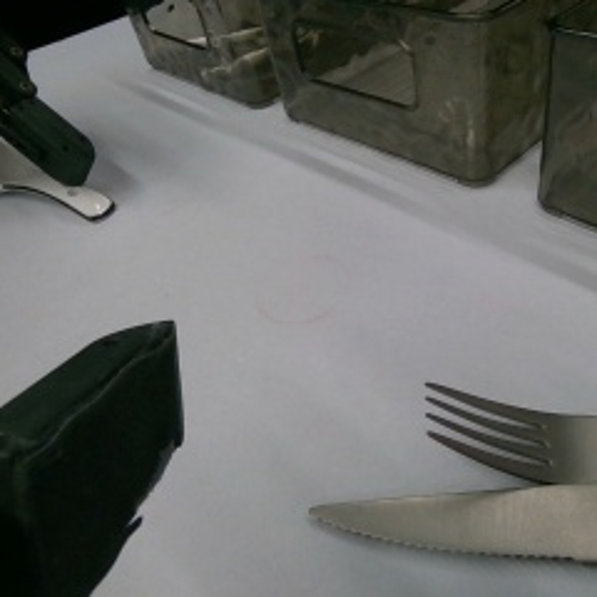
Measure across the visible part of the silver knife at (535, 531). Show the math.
Actual size ≈ 1.8 cm
Endpoints: (533, 487), (537, 557)
Size in pixels = sqrt((537 - 533)^2 + (557 - 487)^2) = 70 px
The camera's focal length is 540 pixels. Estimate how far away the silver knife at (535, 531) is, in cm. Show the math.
Distance from the camera = focal length * actual size / size in pixels = 540 * 1.8 / 70 = 13.9 cm
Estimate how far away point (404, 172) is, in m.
0.27
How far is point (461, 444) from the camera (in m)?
0.16
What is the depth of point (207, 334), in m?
0.21
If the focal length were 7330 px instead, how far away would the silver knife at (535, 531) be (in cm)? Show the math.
Distance from the camera = focal length * actual size / size in pixels = 7330 * 1.8 / 70 = 188.5 cm
